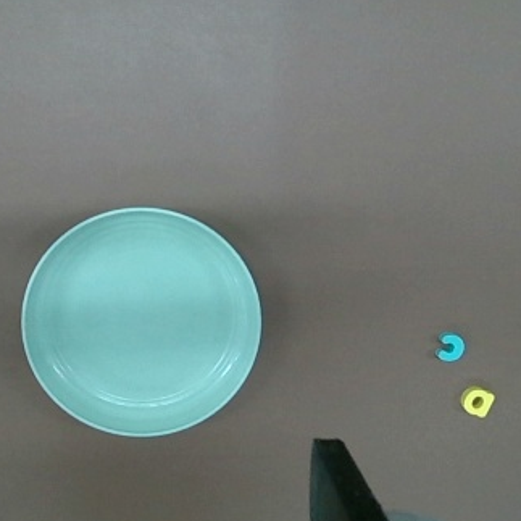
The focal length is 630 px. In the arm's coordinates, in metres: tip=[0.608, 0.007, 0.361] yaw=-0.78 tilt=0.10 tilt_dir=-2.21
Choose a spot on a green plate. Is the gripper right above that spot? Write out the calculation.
Green plate: at (139, 305)
Going straight down, the gripper lands at: (148, 213)
Gap right in the image: about -0.010 m
Gap up in the image: about -0.082 m
Image right, in the arm's axes = (cos(yaw), sin(yaw)) = (cos(-0.78), sin(-0.78)) = (0.711, -0.703)
Image up, in the arm's axes = (-sin(yaw), cos(yaw)) = (0.703, 0.711)
Move = gap right * image right + gap up * image up = -0.010 * (0.711, -0.703) + (-0.082) * (0.703, 0.711) = (-0.065, -0.051) m
Target = tip + move = (0.608, 0.007) + (-0.065, -0.051) = (0.543, -0.044) m
Distance to move = sqrt((-0.065)^2 + (-0.051)^2) = 0.083 m
Lined up (within 0.02 m)? 0.083 >= 0.02, so no
